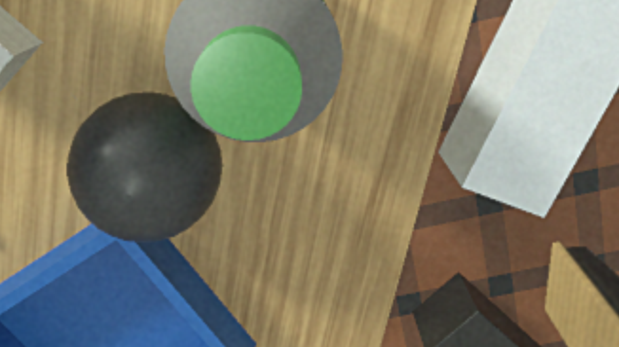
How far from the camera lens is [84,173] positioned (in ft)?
0.790

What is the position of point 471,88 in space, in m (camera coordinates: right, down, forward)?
(0.080, -0.042, 0.293)

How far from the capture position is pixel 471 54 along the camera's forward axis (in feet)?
0.947

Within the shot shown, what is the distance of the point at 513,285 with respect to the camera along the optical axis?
0.340m

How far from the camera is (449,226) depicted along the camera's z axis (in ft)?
1.064

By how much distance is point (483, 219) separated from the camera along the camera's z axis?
323mm

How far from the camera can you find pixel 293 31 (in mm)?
176

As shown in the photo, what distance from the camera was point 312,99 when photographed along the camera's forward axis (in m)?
0.191

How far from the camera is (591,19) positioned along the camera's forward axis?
241 millimetres
